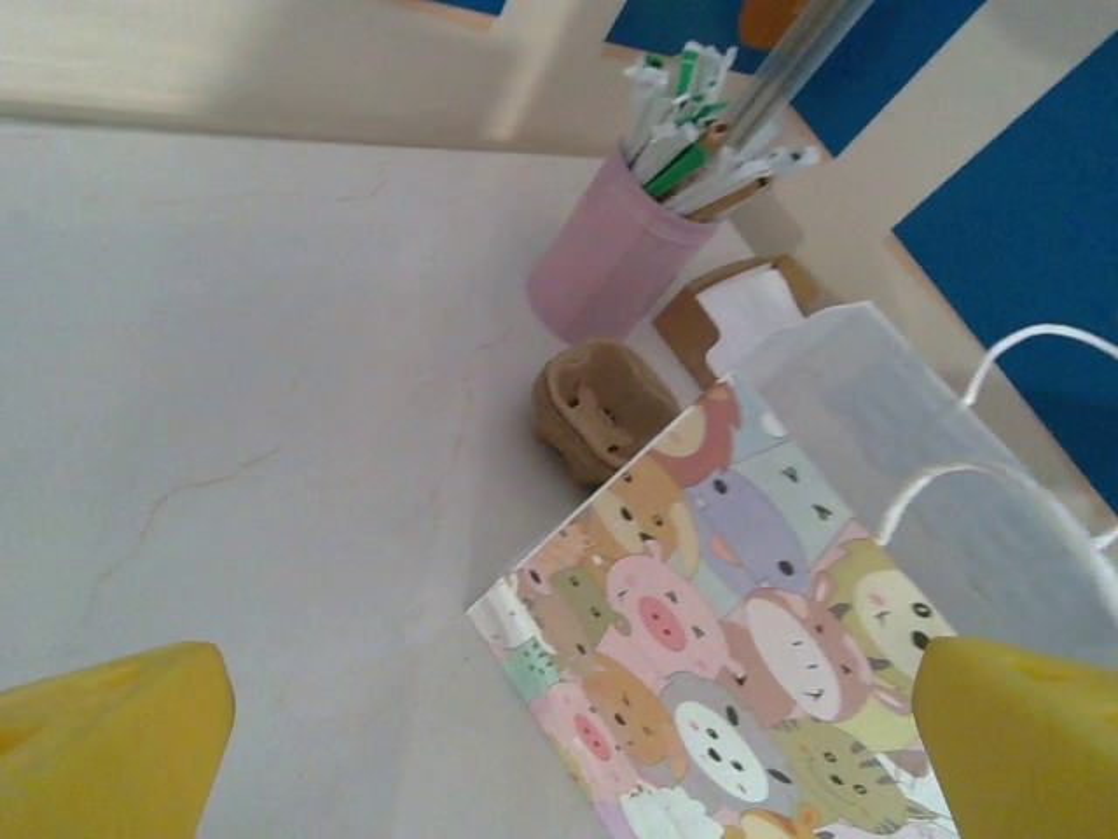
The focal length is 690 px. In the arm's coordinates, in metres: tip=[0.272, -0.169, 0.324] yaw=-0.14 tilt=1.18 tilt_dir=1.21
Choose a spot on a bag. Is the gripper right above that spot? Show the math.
Bag: pixel (717, 633)
Spot straight below the gripper: below the picture
Offset right in the picture ≈ 0.135 m
Offset up in the picture ≈ 0.075 m
Picture right, in the arm's axes = (cos(yaw), sin(yaw)) = (cos(-0.14), sin(-0.14)) = (0.990, -0.140)
Picture up, in the arm's axes = (-sin(yaw), cos(yaw)) = (0.140, 0.990)
Move = offset right × picture right + offset up × picture up = 0.135 × (0.990, -0.140) + 0.075 × (0.140, 0.990) = (0.144, 0.055) m
Target = tip + move = (0.272, -0.169) + (0.144, 0.055) = (0.416, -0.114) m
Length of the move = √(0.144² + 0.055²) = 0.154 m
Lined up (within 0.02 m)? 0.154 ≥ 0.02, so no
